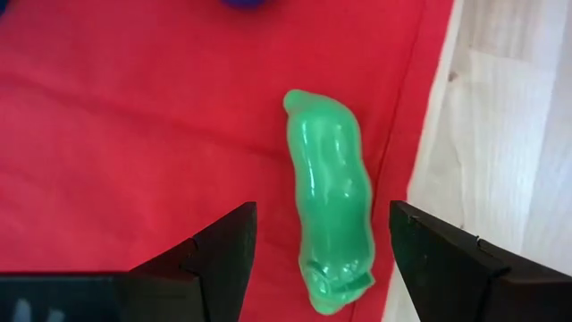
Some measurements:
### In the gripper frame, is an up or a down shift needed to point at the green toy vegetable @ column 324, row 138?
Up

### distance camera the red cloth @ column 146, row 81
13.2 centimeters

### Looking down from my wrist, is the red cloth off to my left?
Yep

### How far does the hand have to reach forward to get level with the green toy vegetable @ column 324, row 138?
0.7 centimeters

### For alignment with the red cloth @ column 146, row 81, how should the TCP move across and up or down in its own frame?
7.6 centimeters to the left, 4.6 centimeters up

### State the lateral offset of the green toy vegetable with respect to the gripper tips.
0.3 centimeters to the right

